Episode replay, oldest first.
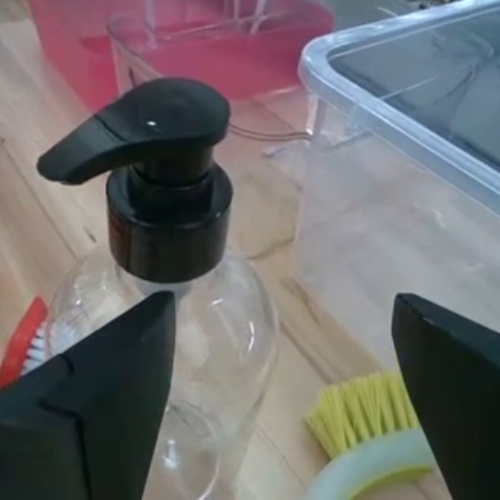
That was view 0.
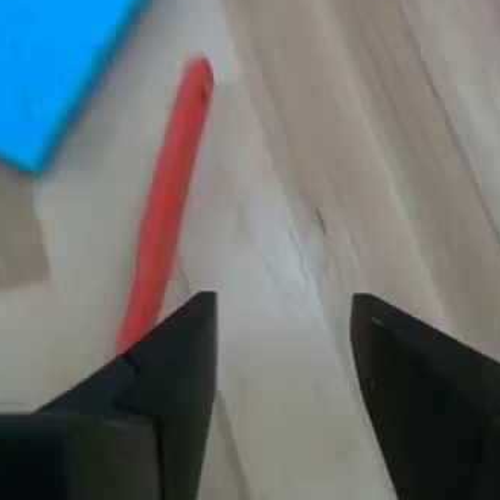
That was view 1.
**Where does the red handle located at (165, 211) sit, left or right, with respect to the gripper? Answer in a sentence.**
The answer is left.

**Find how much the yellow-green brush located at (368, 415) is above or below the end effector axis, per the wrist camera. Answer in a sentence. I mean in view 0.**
It's 10.6 cm down.

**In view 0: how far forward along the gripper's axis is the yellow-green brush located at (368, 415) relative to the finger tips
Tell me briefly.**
Something like 9.1 cm.

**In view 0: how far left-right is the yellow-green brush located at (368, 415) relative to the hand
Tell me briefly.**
Close to 4.9 cm right.

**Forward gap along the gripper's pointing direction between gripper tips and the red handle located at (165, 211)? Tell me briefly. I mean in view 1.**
Approximately 7.5 cm.

